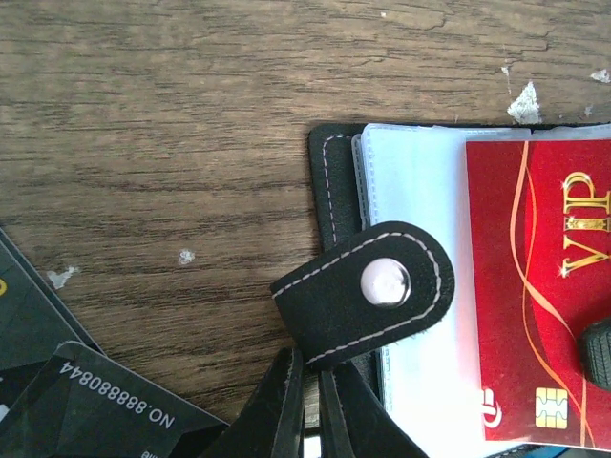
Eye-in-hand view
How much left-right adjustment before the fingers are lined up with the card seen at x=86, y=405, in cm?

4.9 cm to the left

What is the distance between the camera and the card seen at x=86, y=405, in cm?

approximately 8.0 cm

